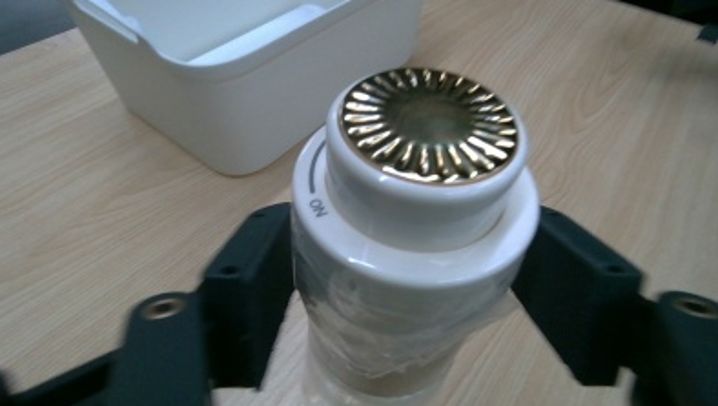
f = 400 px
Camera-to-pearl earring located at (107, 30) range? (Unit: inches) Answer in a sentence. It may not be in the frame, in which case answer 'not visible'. not visible
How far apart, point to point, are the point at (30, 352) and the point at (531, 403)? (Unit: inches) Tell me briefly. 10.3in or so.
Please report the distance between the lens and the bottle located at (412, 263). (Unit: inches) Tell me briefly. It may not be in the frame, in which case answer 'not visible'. 2.7in or so.
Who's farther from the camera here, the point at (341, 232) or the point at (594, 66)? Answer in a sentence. My answer is the point at (594, 66).
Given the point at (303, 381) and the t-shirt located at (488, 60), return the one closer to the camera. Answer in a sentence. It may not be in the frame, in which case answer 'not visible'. not visible
